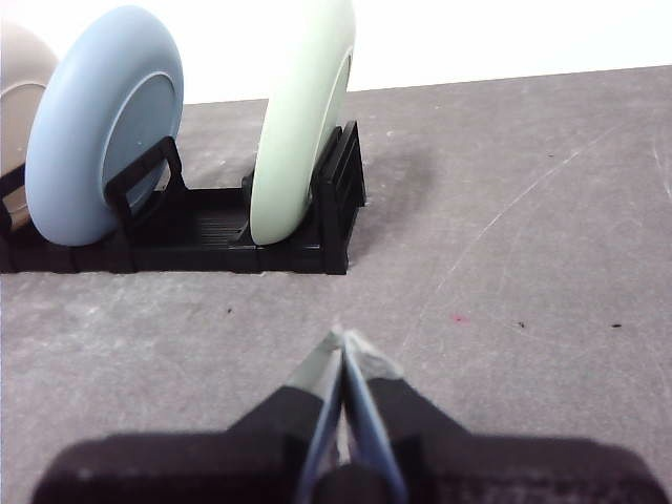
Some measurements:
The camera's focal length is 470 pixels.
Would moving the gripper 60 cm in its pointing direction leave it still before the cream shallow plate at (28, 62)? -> no
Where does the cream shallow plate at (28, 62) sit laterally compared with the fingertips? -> That's 0.259 m left.
